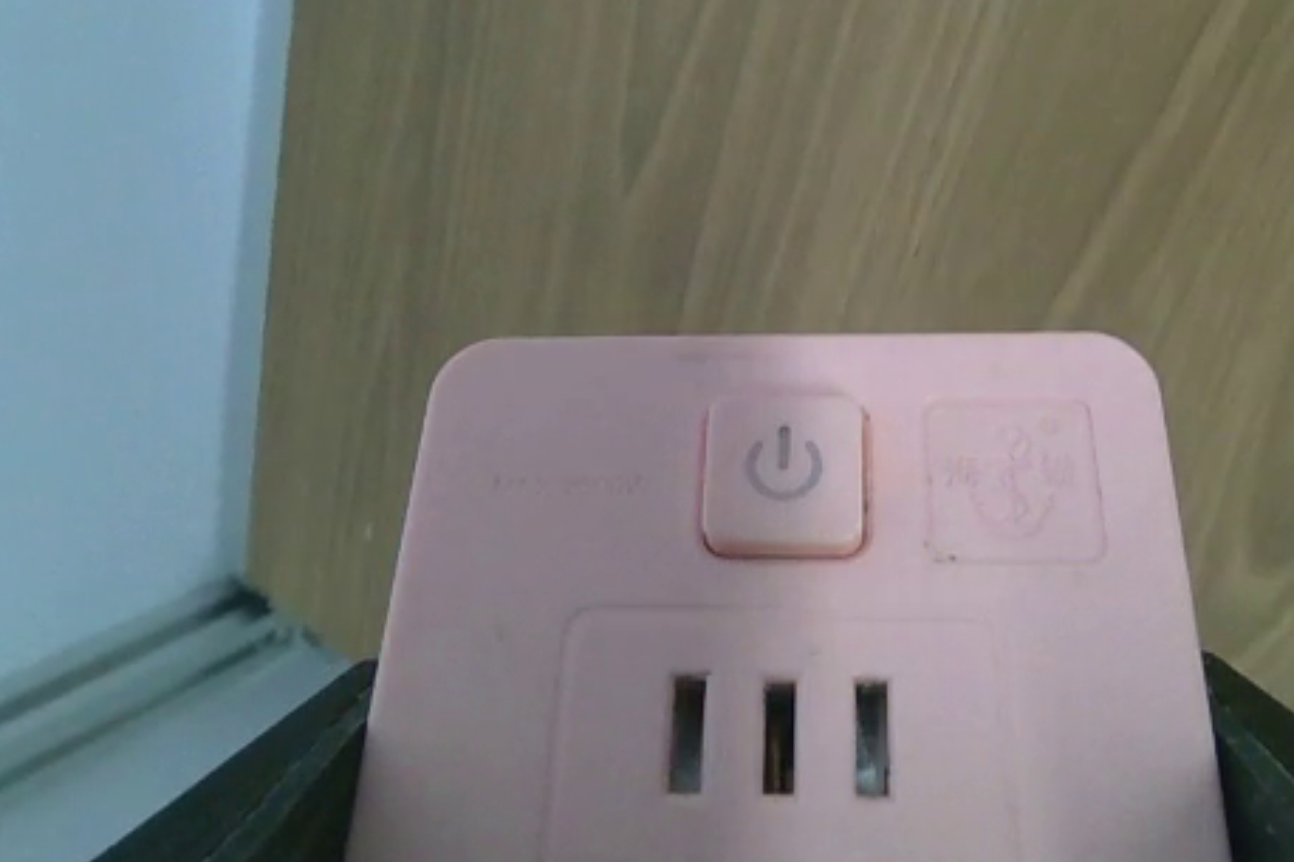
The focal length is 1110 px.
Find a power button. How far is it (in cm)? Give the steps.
Pixel: (781, 456)
Opposite edges: (704, 476), (863, 476)
Apparent span = 863 - 704 = 159 px
Real span ≈ 1.2 cm
Depth = focal length × real span / apparent span = 1110 × 1.2 / 159 = 8.4 cm
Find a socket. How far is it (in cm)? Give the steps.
Pixel: (789, 668)
Opposite edges: (382, 662), (1196, 662)
Apparent span = 1196 - 382 = 814 px
Real span ≈ 5.7 cm
Depth = focal length × real span / apparent span = 1110 × 5.7 / 814 = 7.8 cm
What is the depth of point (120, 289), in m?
0.335
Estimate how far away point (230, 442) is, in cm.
39.7
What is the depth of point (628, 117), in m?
0.266
